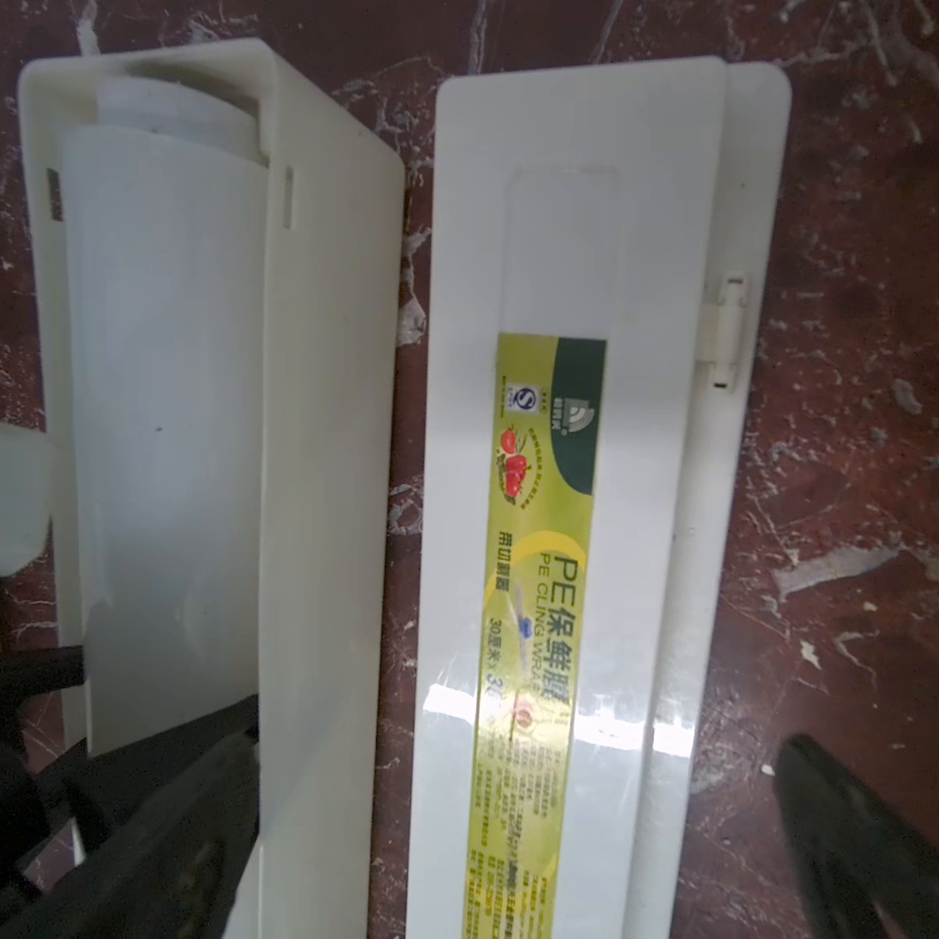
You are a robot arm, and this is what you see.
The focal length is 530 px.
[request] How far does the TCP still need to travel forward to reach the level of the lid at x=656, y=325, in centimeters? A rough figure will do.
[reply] Approximately 7 cm.
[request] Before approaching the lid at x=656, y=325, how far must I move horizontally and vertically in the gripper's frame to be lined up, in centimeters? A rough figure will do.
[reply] Right by 4 cm and up by 6 cm.
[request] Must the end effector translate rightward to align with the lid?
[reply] Yes.
